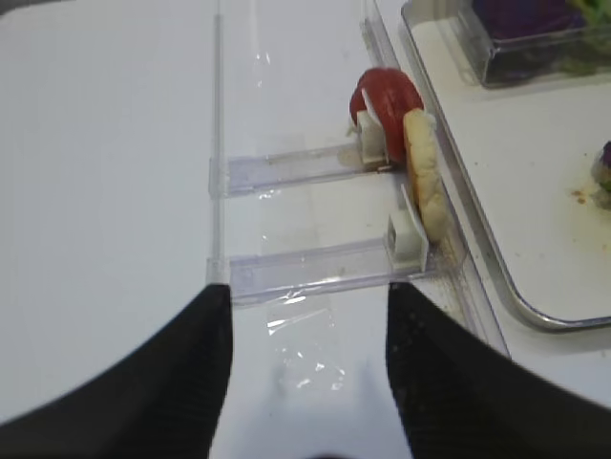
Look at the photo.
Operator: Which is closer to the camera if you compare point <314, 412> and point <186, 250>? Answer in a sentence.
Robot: In this photo, of point <314, 412> and point <186, 250>, the one closer to the camera is point <314, 412>.
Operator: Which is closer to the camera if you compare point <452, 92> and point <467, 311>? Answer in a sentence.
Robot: In this photo, of point <452, 92> and point <467, 311>, the one closer to the camera is point <467, 311>.
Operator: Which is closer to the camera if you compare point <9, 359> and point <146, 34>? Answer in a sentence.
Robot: In this photo, of point <9, 359> and point <146, 34>, the one closer to the camera is point <9, 359>.
